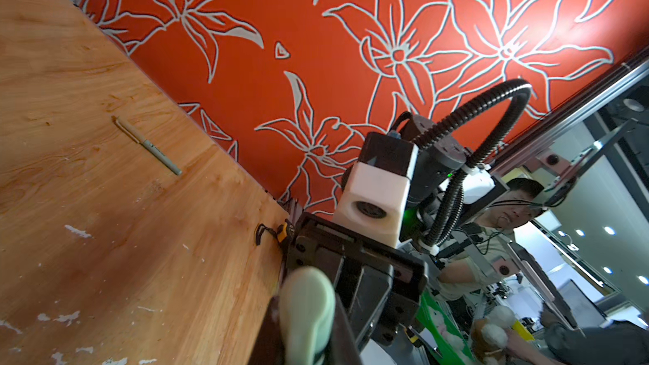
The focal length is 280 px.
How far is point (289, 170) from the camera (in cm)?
79.2
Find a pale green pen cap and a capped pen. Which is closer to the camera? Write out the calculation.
Pale green pen cap: at (305, 324), depth ~ 6.6 cm
Capped pen: at (146, 144), depth ~ 49.2 cm
Compare the depths: 6.6 < 49.2
Closer: pale green pen cap
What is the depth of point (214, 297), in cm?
40.8
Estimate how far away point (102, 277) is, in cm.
31.4
